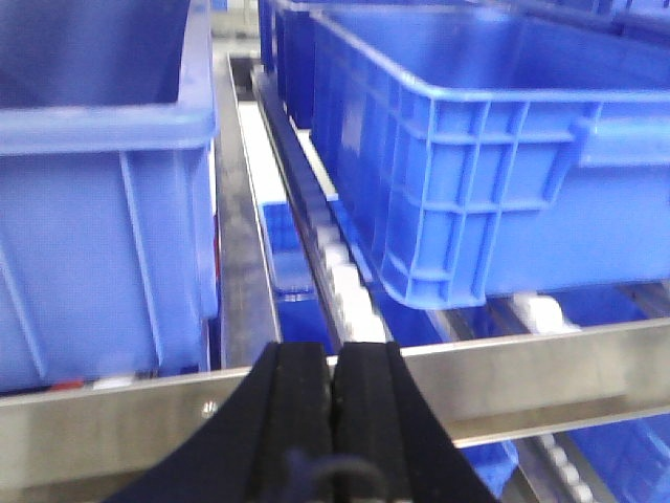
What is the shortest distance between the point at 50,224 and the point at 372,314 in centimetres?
22.5

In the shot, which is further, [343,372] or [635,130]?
[635,130]

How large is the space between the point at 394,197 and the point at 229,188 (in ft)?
0.635

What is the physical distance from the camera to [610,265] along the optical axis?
0.409 m

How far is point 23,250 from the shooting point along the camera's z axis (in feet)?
0.878

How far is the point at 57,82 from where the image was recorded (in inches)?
24.91

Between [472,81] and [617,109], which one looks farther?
[472,81]

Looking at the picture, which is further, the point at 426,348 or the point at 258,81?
the point at 258,81

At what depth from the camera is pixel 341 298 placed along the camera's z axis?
399 millimetres

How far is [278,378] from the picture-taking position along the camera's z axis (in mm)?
97

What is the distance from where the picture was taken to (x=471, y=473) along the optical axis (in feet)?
0.233

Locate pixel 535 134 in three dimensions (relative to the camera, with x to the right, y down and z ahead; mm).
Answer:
(136, -59, 330)

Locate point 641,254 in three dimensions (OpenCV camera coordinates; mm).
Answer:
(252, 21, 411)

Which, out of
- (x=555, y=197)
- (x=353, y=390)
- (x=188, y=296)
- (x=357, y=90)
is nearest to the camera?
(x=353, y=390)

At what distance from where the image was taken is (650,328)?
353mm

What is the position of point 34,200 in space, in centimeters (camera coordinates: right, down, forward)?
(-14.0, -1.3, 25.5)

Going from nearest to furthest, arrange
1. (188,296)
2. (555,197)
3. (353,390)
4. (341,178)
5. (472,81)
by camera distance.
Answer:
1. (353,390)
2. (188,296)
3. (555,197)
4. (341,178)
5. (472,81)

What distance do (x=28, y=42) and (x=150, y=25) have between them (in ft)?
0.457

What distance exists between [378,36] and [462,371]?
0.462 metres

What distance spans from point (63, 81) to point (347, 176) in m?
0.378

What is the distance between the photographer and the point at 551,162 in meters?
0.347

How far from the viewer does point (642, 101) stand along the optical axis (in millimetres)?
328

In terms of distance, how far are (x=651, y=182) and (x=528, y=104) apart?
138mm
